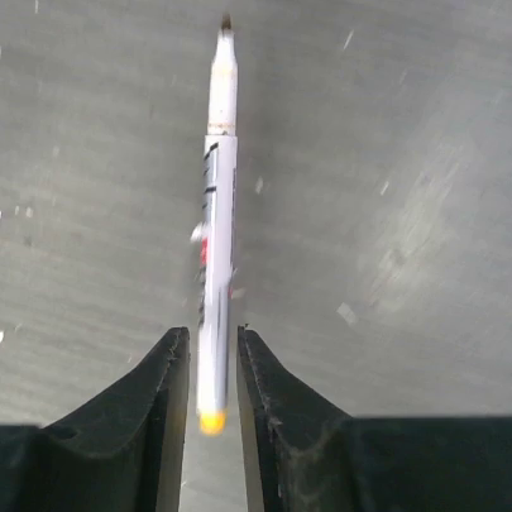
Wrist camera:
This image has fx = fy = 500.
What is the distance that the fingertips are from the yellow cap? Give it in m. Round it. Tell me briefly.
Estimated at 0.03 m.
